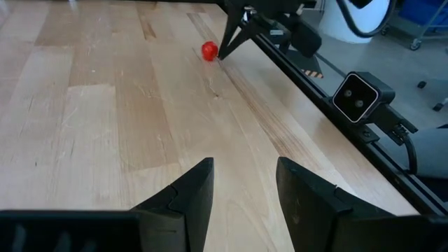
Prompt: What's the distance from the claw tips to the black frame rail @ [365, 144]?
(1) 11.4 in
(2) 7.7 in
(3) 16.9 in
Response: (2) 7.7 in

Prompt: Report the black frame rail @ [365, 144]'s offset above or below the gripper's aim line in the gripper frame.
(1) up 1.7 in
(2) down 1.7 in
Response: (2) down 1.7 in

